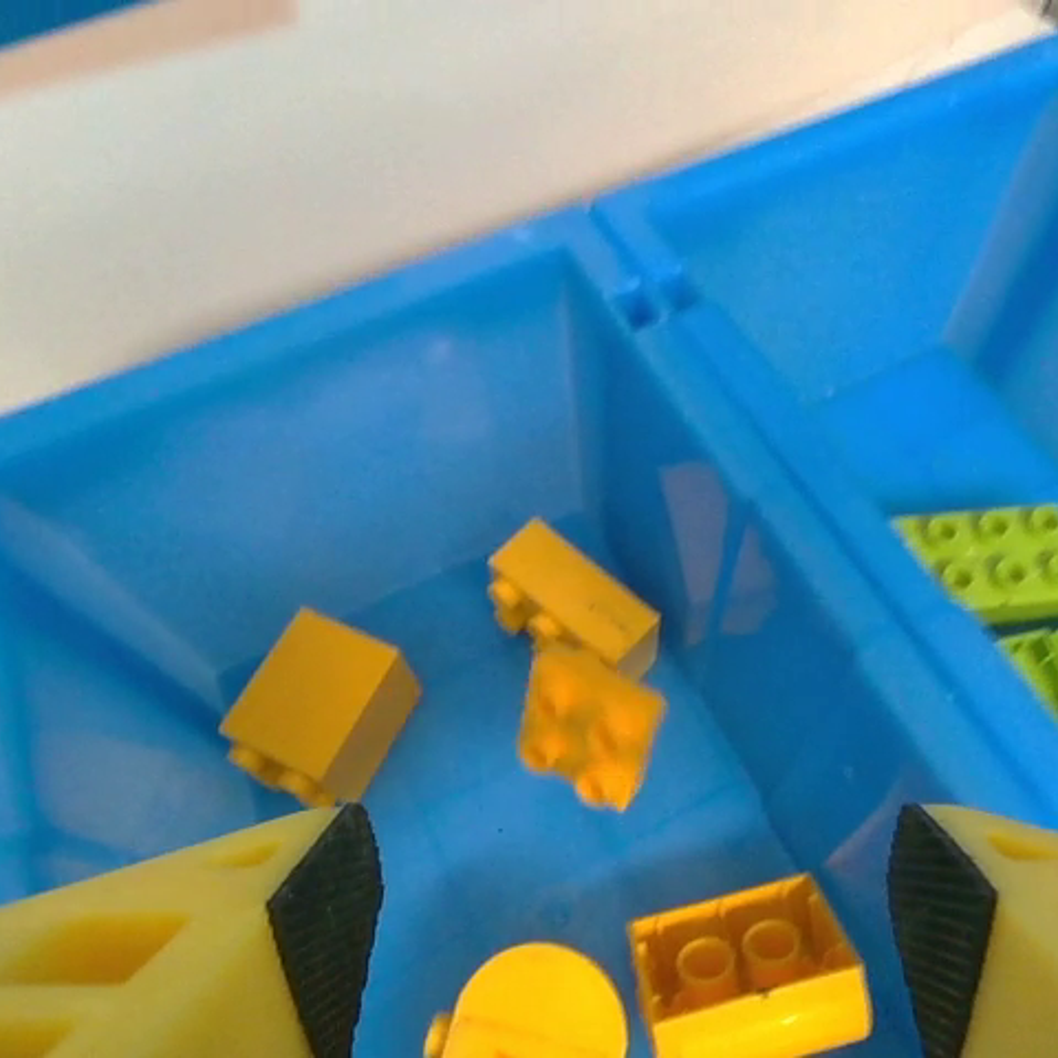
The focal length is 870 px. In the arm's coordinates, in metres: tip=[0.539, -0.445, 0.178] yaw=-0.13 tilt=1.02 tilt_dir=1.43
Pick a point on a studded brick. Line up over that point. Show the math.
Studded brick: at (750, 970)
Spot straight below the gripper: (627, 971)
Offset right in the picture ≈ 0.027 m
Offset up in the picture ≈ 0.000 m
Picture right, in the arm's axes = (cos(yaw), sin(yaw)) = (cos(-0.13), sin(-0.13)) = (0.992, -0.130)
Picture up, in the arm's axes = (-sin(yaw), cos(yaw)) = (0.130, 0.992)
Move = offset right × picture right + offset up × picture up = 0.027 × (0.992, -0.130) + 0.000 × (0.130, 0.992) = (0.027, -0.004) m
Goal = tip + move = (0.539, -0.445) + (0.027, -0.004) = (0.566, -0.449) m
Distance to move = √(0.027² + (-0.004)²) = 0.027 m
Lined up before the move (within 0.02 m)? 0.027 ≥ 0.02, so no
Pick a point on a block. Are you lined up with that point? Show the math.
Block: at (320, 706)
Spot straight below the gripper: (627, 971)
Offset right in the picture ≈ -0.079 m
Offset up in the picture ≈ 0.060 m
Picture right, in the arm's axes = (cos(yaw), sin(yaw)) = (cos(-0.13), sin(-0.13)) = (0.992, -0.130)
Picture up, in the arm's axes = (-sin(yaw), cos(yaw)) = (0.130, 0.992)
Move = offset right × picture right + offset up × picture up = -0.079 × (0.992, -0.130) + 0.060 × (0.130, 0.992) = (-0.071, 0.070) m
Goal = tip + move = (0.539, -0.445) + (-0.071, 0.070) = (0.468, -0.375) m
Distance to move = √((-0.071)² + 0.070²) = 0.100 m
Lined up (within 0.02 m)? 0.100 ≥ 0.02, so no
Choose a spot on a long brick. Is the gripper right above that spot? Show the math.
Long brick: at (574, 596)
Spot straight below the gripper: (627, 971)
Offset right in the picture ≈ -0.014 m
Offset up in the picture ≈ 0.091 m
Picture right, in the arm's axes = (cos(yaw), sin(yaw)) = (cos(-0.13), sin(-0.13)) = (0.992, -0.130)
Picture up, in the arm's axes = (-sin(yaw), cos(yaw)) = (0.130, 0.992)
Move = offset right × picture right + offset up × picture up = -0.014 × (0.992, -0.130) + 0.091 × (0.130, 0.992) = (-0.002, 0.092) m
Goal = tip + move = (0.539, -0.445) + (-0.002, 0.092) = (0.537, -0.353) m
Distance to move = √((-0.002)² + 0.092²) = 0.092 m
Lined up (within 0.02 m)? 0.092 ≥ 0.02, so no
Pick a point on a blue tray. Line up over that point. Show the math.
Blue tray: at (772, 574)
Spot straight below the gripper: (627, 971)
Offset right in the picture ≈ 0.028 m
Offset up in the picture ≈ 0.062 m
Picture right, in the arm's axes = (cos(yaw), sin(yaw)) = (cos(-0.13), sin(-0.13)) = (0.992, -0.130)
Picture up, in the arm's axes = (-sin(yaw), cos(yaw)) = (0.130, 0.992)
Move = offset right × picture right + offset up × picture up = 0.028 × (0.992, -0.130) + 0.062 × (0.130, 0.992) = (0.036, 0.058) m
Goal = tip + move = (0.539, -0.445) + (0.036, 0.058) = (0.575, -0.387) m
Distance to move = √(0.036² + 0.058²) = 0.068 m
Lined up before the move (within 0.02 m)? 0.068 ≥ 0.02, so no
